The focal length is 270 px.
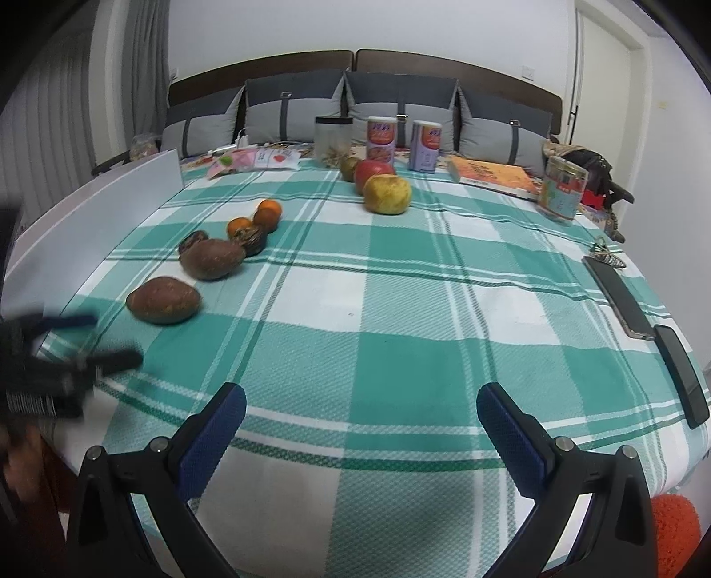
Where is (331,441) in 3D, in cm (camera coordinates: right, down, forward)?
(-1.6, 7.5, 13.9)

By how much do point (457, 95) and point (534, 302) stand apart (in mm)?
1425

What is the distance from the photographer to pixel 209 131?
3.657 feet

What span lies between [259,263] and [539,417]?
27.8 cm

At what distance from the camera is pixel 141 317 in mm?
185

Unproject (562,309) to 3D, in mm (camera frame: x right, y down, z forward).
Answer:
(211, 4, 227)

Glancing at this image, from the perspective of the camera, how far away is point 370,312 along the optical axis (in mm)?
216

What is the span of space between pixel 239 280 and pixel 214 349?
0.271ft

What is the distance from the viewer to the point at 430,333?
0.661 feet

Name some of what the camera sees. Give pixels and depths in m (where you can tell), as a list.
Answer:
- yellow-green fruit (388, 194): 0.328 m
- clear jar (332, 140)
- red apple (373, 171)
- tub (563, 187): 0.375 m
- book (491, 176): 0.509 m
- white board (102, 209)

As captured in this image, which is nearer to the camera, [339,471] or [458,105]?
[339,471]

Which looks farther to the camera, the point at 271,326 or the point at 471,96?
the point at 471,96

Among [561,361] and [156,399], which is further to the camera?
[561,361]

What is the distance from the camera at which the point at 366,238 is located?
30.3cm

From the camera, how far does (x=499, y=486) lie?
115mm

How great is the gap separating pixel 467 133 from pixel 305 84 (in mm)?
866

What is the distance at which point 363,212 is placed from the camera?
35.9cm

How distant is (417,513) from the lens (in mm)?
108
